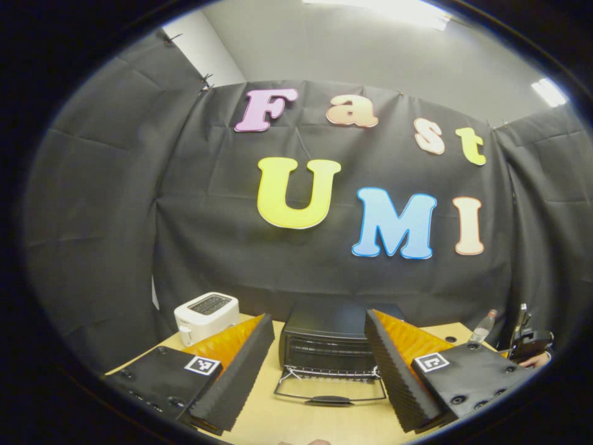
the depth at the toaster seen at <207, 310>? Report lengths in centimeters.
49.0 centimetres.
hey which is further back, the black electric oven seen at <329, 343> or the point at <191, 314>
The point at <191, 314>.
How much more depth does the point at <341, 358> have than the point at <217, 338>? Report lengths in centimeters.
36.0 centimetres.
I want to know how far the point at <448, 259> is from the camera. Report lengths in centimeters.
69.3 centimetres.
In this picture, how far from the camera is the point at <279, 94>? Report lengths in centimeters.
82.3 centimetres.
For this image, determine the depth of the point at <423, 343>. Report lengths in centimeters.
7.2 centimetres.
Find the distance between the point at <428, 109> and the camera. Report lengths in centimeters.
71.2 centimetres.
